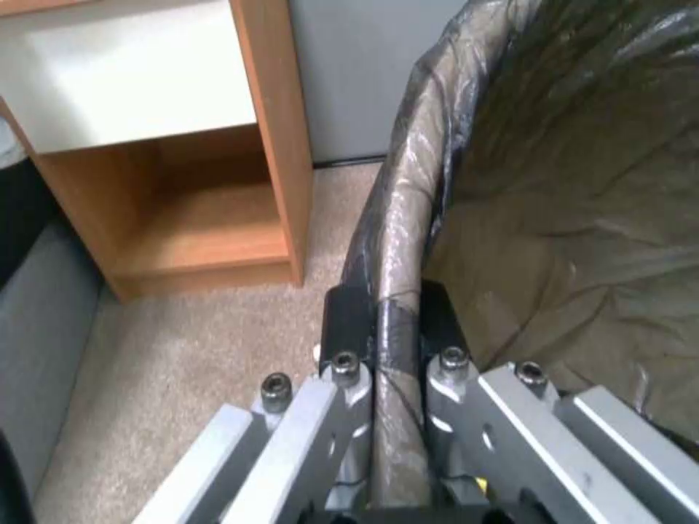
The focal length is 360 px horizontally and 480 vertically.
- What's the depth to point (200, 259)? Round it.
- 74 centimeters
- I'd like the distance from the camera to point (253, 257). Round it.
- 72 centimeters
- Estimate depth: point (22, 230). Round it.
- 60 centimeters
- Camera distance of point (148, 253)? Round it.
- 76 centimeters
